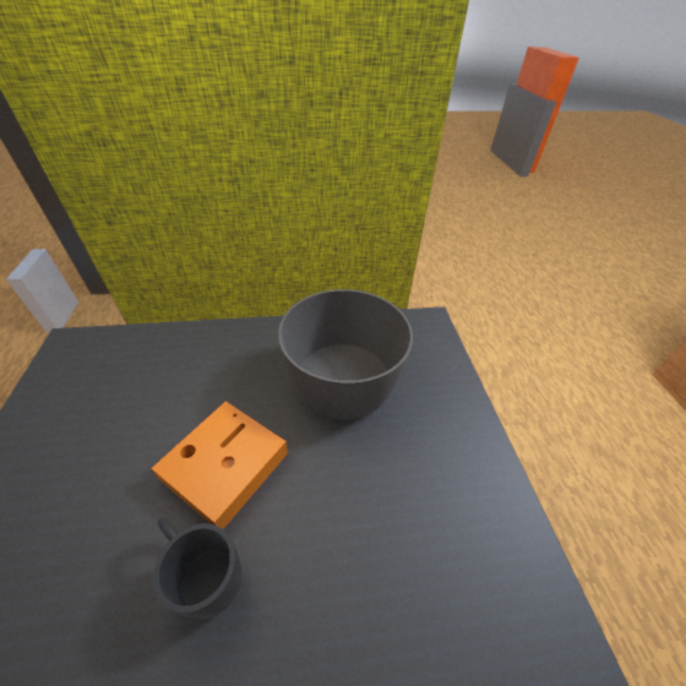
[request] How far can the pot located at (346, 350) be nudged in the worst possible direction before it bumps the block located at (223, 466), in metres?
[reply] 0.06 metres.
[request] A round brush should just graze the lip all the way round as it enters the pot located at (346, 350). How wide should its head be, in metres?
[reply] 0.18 metres.
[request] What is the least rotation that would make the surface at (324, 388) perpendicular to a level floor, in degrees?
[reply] 4 deg.
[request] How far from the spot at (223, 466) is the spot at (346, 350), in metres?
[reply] 0.26 metres.
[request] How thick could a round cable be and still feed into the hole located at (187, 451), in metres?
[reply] 0.02 metres.
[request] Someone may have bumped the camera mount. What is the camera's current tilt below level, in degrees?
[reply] 45 deg.
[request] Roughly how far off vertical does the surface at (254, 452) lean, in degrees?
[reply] 90 deg.
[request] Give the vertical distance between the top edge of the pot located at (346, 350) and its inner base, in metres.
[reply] 0.10 metres.
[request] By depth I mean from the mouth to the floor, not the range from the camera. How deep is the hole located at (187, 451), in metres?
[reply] 0.02 metres.
